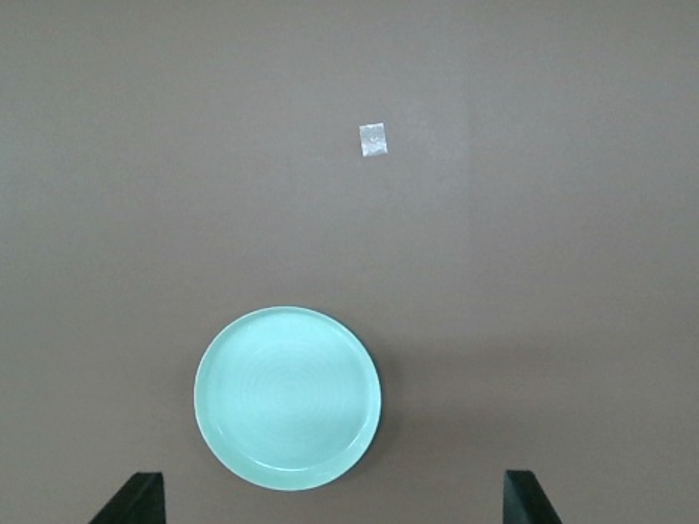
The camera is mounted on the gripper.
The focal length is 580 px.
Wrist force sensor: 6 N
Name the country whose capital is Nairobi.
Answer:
Kenya
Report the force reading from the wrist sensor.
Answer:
6 N
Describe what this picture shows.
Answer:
A pale turquoise plate and a small shiny silvery square lie on a plain grey-brown surface, with two dark gripper fingers visible at the bottom edge.
Depth to the point at (128, 256), please. (in m) Answer in JSON.
Answer:
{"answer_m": 0.583}
For the log: distance between the point at (342, 321) and the green plate seen at (288, 398)? (in m) Answer in JSON.
Answer:
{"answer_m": 0.096}
what is distance of the green plate seen at (288, 398) to the camera
(in m) Answer in JSON.
Answer:
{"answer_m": 0.578}
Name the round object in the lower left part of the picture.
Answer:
It is a pale turquoise plate.
How much is the distance from the point at (128, 256) to the point at (695, 131)? (in m) Answer in JSON.
Answer:
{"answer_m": 0.565}
